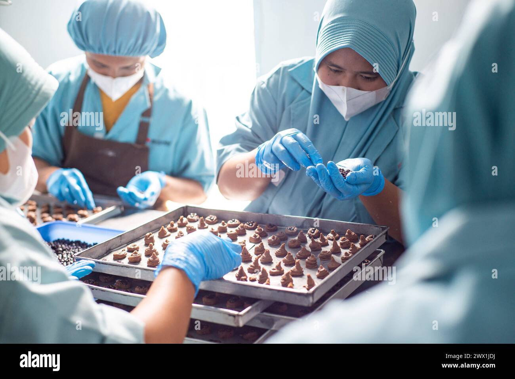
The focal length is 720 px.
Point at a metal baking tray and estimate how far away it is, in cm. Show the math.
Location: (230, 277)
Endpoints: (81, 252), (367, 257)
Span in pixels = sqrt((367 - 81)^2 + (257 - 252)^2) = 286 px
Real span ≈ 54.4 cm
Depth = focal length * real span / span in pixels = 720 * 54.4 / 286 = 137.0 cm
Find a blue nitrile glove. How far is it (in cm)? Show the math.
Location: (202, 256)
Endpoints: (163, 257), (241, 257)
Span in pixels = 241 - 163 = 78 px
Real span ≈ 13.4 cm
Depth = focal length * real span / span in pixels = 720 * 13.4 / 78 = 123.7 cm
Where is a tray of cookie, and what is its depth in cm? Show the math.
Location: (264, 252)
Endpoints: (78, 254), (369, 254)
Span in pixels = 369 - 78 = 291 px
Real span ≈ 58.6 cm
Depth = focal length * real span / span in pixels = 720 * 58.6 / 291 = 145.0 cm
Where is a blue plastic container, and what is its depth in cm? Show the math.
Location: (75, 232)
Endpoints: (36, 228), (123, 232)
Span in pixels = sqrt((123 - 36)^2 + (232 - 228)^2) = 87 px
Real span ≈ 20.3 cm
Depth = focal length * real span / span in pixels = 720 * 20.3 / 87 = 168.0 cm
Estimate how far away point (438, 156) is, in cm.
90.4
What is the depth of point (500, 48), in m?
0.880
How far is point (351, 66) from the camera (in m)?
1.541
